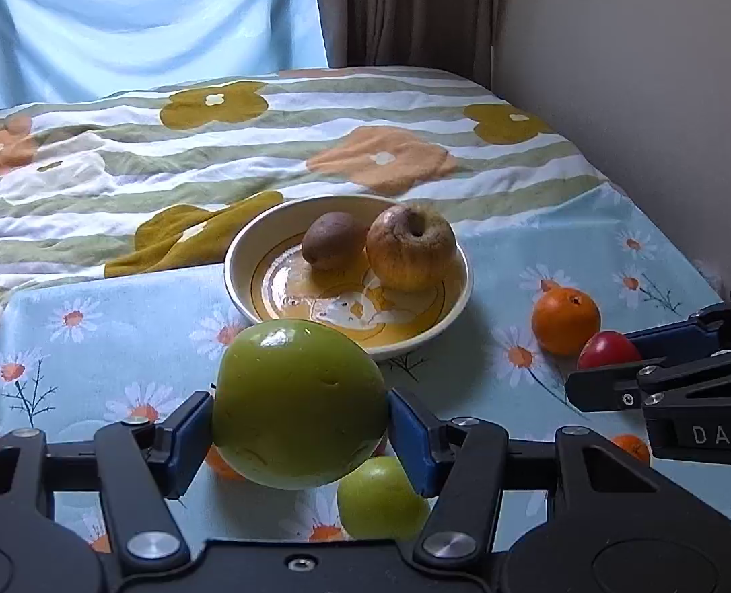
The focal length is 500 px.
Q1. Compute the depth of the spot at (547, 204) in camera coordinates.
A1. 85.6 cm, roughly.

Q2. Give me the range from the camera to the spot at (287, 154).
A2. The spot at (287, 154) sits about 98.0 cm away.

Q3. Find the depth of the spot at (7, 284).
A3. Depth: 66.8 cm.

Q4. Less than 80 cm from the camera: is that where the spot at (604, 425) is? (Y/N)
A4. Y

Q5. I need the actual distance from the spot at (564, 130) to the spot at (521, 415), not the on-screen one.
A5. roughly 116.2 cm

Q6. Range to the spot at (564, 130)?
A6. 127.2 cm from the camera.

